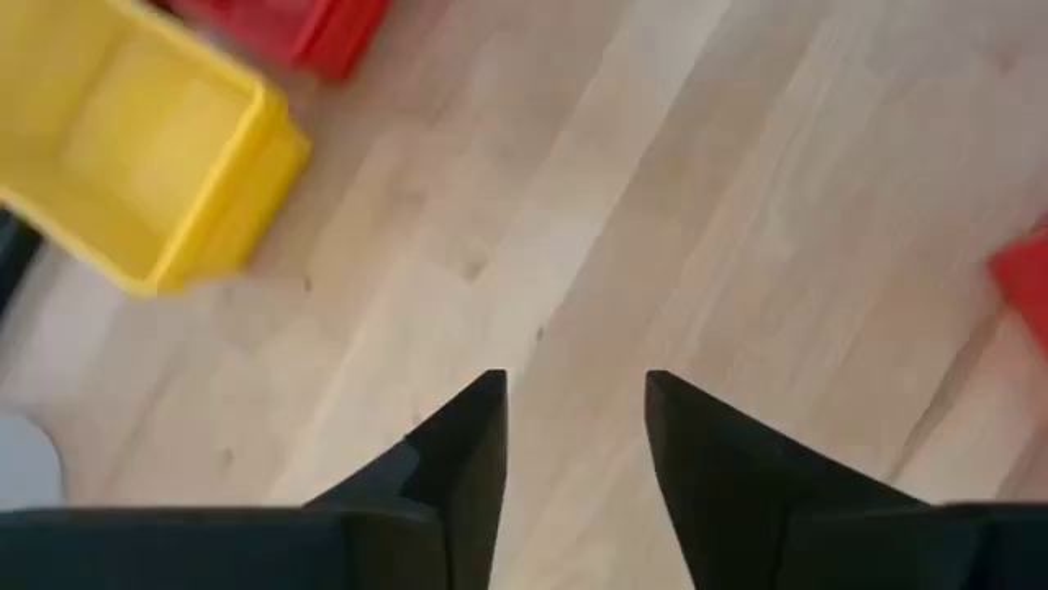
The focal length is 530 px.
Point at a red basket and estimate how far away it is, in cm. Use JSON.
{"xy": [311, 33], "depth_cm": 24.6}
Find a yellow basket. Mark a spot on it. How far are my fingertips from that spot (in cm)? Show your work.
Where the fingertips would meet: pixel (577, 393), depth ≈ 11.0 cm
Yellow basket: pixel (154, 148), depth ≈ 30.3 cm
Forward = object depth - fingertip depth = 30.3 - 11.0 = 19.3 cm
Right of the fingertips ≈ -22.6 cm
Down from the fingertips ≈ -10.7 cm
Distance = sqrt(forward^2 + right^2 + down^2) = sqrt(19.3^2 + (-22.6)^2 + (-10.7)^2) = 31.6 cm
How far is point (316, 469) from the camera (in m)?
0.30
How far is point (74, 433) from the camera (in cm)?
32.2
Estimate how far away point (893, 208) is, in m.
0.27
